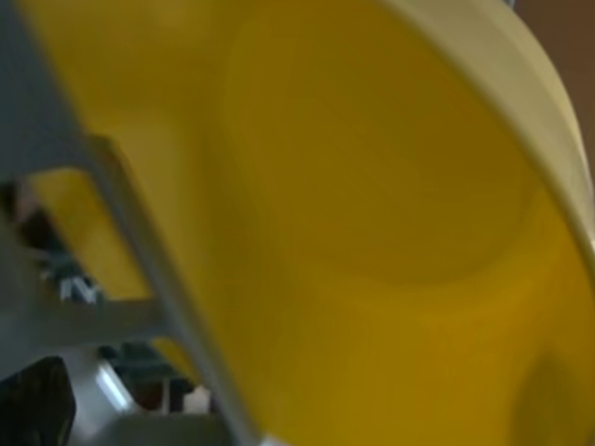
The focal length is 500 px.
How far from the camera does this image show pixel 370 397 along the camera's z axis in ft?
0.46

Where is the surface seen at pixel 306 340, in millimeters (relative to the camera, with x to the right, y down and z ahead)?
(3, 34, 149)

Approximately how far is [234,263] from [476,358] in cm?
7.1

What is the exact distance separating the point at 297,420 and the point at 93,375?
56 mm

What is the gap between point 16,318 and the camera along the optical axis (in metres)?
0.12

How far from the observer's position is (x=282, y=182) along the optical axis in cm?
15.3

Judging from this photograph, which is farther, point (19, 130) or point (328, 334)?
point (328, 334)

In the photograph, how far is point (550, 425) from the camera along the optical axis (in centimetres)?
9.9

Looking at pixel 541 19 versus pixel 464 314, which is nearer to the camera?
pixel 464 314

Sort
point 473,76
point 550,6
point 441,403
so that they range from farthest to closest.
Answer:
point 550,6
point 441,403
point 473,76

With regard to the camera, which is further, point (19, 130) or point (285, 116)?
point (285, 116)

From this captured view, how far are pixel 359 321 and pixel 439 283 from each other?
1.05 inches

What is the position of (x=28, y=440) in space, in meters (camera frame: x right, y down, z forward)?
(-0.044, 0.036, 0.085)

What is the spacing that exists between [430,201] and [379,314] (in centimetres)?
3.7

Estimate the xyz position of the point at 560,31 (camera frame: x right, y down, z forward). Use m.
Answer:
(0.296, -0.216, 0.542)

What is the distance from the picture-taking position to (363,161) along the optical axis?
14.9 centimetres

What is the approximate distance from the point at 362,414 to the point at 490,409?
0.116 ft

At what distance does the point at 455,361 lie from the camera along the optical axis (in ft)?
0.44

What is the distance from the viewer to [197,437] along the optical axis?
5.52 inches

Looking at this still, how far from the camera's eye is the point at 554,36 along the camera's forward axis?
546 millimetres

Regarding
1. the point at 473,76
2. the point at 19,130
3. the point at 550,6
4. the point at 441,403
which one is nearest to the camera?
the point at 473,76

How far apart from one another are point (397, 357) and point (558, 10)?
1.773ft

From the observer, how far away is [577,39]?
541 millimetres
